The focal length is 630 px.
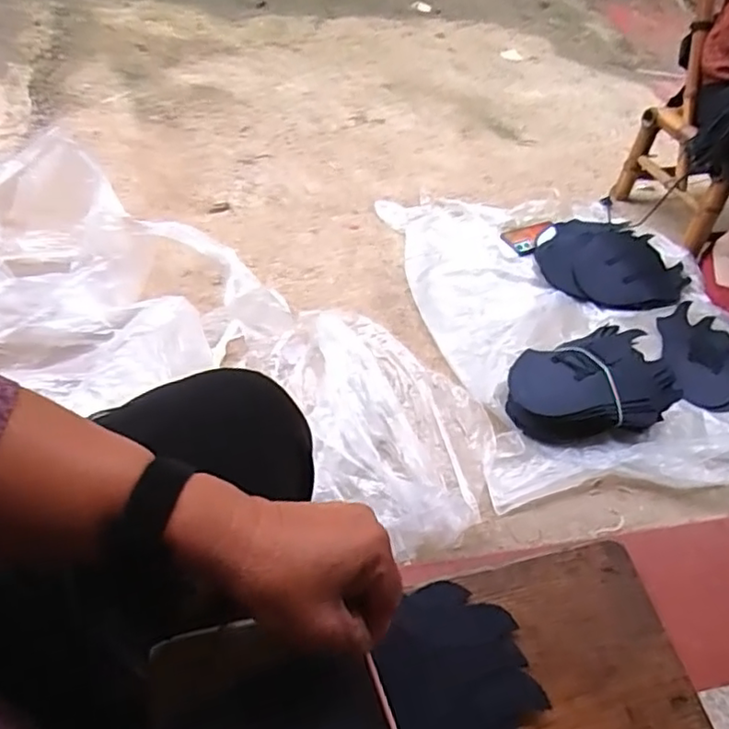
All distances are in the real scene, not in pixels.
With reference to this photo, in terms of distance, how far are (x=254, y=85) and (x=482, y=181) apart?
2.280 feet

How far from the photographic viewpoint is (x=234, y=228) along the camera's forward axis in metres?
1.309

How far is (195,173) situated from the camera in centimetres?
144.6

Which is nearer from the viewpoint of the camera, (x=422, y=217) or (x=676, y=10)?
(x=422, y=217)

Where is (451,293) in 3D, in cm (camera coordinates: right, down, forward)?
(17.4, -14.3, 125.8)

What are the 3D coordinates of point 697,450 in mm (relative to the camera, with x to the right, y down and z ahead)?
(545, 141, 1031)

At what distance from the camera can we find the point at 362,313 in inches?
47.36

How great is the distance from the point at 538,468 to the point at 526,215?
2.216 feet

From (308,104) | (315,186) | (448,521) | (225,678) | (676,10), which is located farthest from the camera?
(676,10)

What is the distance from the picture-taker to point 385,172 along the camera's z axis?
1.509 meters

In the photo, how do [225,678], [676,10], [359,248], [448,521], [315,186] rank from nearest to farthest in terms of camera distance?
[225,678] → [448,521] → [359,248] → [315,186] → [676,10]

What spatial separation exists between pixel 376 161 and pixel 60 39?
40.90 inches

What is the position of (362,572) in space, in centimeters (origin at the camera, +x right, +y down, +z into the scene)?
(-0.1, 10.6, 32.2)

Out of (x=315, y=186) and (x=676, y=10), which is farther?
(x=676, y=10)

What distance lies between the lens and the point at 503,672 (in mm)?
388

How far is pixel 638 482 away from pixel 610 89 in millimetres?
1372

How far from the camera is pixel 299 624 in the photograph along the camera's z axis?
307mm

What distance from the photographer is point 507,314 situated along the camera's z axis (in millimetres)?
1208

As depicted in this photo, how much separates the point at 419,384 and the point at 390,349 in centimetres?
8.9

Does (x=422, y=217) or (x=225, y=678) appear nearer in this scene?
(x=225, y=678)

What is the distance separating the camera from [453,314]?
122.0 centimetres

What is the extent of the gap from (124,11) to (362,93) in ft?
2.626

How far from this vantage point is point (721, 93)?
129.3 cm
